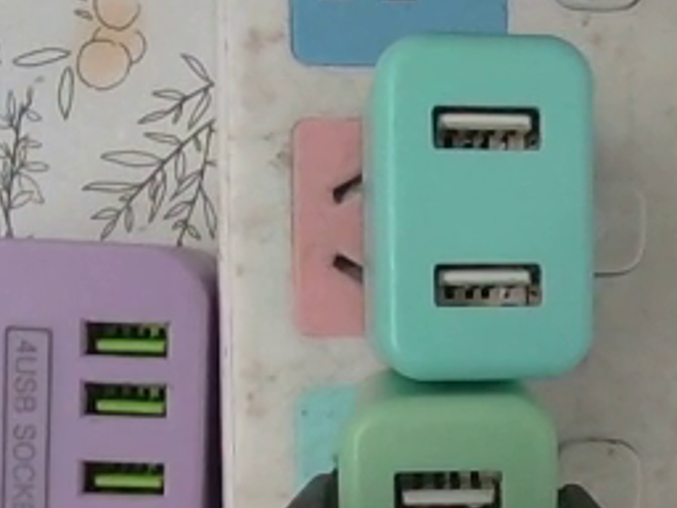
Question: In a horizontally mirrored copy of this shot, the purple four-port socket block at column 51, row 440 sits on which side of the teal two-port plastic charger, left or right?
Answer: right

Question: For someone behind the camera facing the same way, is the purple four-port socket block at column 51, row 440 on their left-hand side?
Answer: yes

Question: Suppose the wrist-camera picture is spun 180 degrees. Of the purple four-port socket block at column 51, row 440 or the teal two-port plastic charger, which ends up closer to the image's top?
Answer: the purple four-port socket block

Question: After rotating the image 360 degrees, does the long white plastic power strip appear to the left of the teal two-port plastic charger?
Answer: no

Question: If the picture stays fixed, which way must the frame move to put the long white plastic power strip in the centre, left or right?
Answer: right

